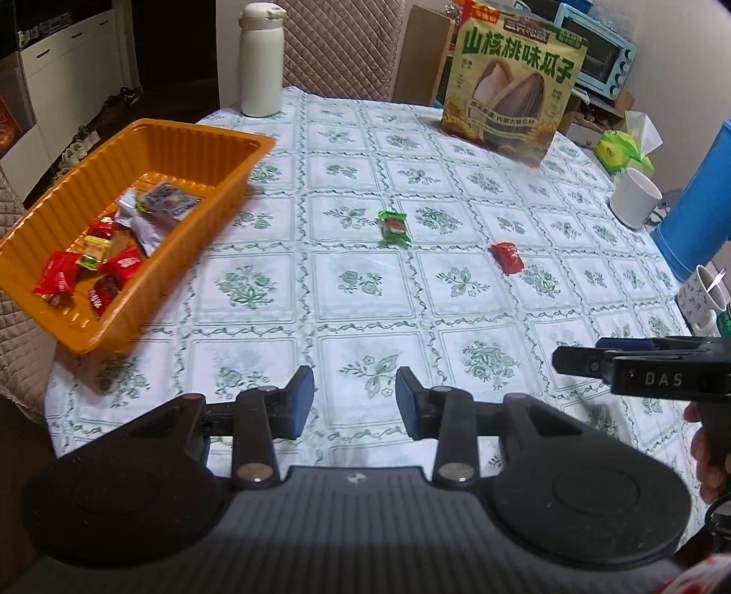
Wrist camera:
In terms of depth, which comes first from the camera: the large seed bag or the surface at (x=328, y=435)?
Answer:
surface at (x=328, y=435)
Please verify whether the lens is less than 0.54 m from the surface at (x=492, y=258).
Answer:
yes
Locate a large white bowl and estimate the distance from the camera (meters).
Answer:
not in the image
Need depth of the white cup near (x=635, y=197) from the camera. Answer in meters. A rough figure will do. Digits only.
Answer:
0.43
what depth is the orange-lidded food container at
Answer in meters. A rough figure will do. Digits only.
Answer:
not found
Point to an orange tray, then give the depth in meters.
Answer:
(x=189, y=141), 0.32 m
